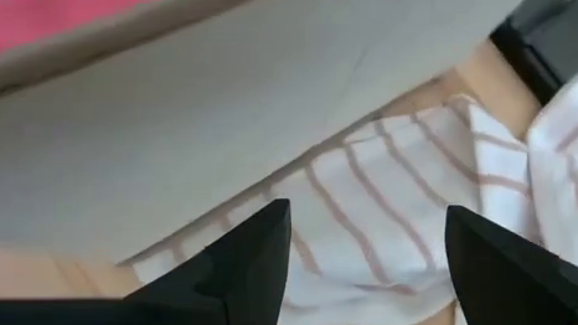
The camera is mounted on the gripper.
Q: distance between the striped towel located at (431, 210) and the spot at (464, 87) (cm)? A rough figure will do. Leave out the unit.
Answer:
12
The spot at (380, 189) — depth (cm)? A rough figure will do. Leave out the unit.
Answer:
27
Which of these two is further from the camera: the spot at (407, 115), the spot at (133, 72)?
Answer:
spot at (407, 115)
Which one is closer up, the spot at (535, 249) or the spot at (573, 135)?
Answer:
spot at (535, 249)
What's the straight distance from the spot at (370, 174) over to the spot at (535, 249) (cm)? A rough figure will do. Leave out the unit.
Answer:
21
